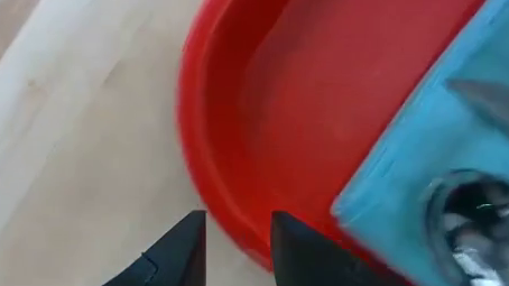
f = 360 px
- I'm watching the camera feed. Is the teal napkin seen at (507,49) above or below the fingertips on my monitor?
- Above
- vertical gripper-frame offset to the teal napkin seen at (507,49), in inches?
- Up by 2.0 in
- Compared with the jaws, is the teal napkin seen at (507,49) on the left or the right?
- Right
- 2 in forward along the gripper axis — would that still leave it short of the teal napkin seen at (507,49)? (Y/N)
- N
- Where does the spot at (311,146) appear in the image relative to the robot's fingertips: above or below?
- Above
